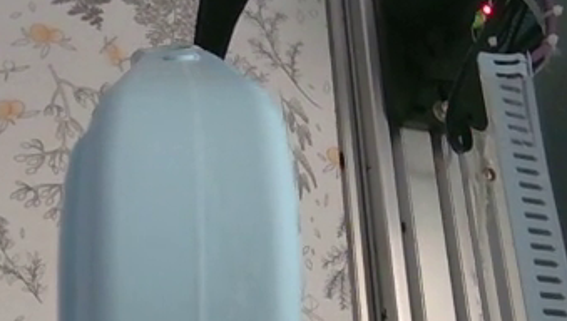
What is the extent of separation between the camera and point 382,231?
0.453 m

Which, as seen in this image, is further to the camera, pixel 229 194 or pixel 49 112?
pixel 49 112

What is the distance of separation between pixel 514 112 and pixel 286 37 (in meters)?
0.169

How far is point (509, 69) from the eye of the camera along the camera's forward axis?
1.829ft

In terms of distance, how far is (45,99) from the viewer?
40.6cm

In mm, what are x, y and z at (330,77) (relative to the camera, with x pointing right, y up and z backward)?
(28, 53, -496)

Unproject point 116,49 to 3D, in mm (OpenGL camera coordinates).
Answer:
(-103, 67, -441)

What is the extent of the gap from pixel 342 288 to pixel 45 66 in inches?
8.48

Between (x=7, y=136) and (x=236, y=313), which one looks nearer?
(x=236, y=313)

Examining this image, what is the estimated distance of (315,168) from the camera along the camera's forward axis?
0.457 metres

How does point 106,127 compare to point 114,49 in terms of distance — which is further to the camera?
point 114,49

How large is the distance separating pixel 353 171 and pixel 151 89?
411 millimetres

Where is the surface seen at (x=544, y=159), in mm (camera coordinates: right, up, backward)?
(174, -1, -529)

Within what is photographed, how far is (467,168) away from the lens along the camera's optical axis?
1.634ft

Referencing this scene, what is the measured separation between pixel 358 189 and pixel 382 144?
39mm

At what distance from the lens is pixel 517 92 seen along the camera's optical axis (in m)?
0.550

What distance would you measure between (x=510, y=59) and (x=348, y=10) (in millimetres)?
126

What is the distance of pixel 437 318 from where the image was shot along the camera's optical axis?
43.7cm

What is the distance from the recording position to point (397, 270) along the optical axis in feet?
1.449

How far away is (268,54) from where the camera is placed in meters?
0.484

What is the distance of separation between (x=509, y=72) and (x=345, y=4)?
12.9 cm

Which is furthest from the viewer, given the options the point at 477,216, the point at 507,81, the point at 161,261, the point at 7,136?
the point at 507,81

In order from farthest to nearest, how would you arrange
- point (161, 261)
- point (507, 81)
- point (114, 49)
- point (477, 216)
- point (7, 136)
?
1. point (507, 81)
2. point (477, 216)
3. point (114, 49)
4. point (7, 136)
5. point (161, 261)
